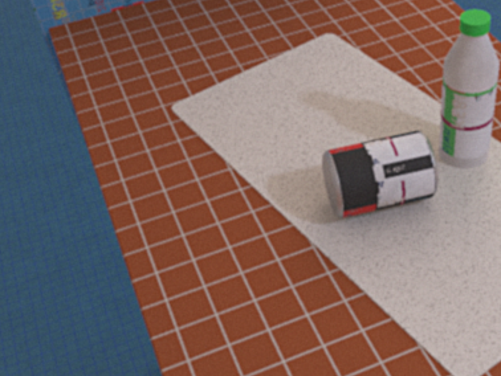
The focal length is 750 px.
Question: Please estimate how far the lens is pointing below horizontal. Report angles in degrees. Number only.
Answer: 42

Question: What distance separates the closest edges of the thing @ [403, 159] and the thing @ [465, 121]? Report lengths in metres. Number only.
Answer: 0.034

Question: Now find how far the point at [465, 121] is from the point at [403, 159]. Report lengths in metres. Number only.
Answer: 0.092

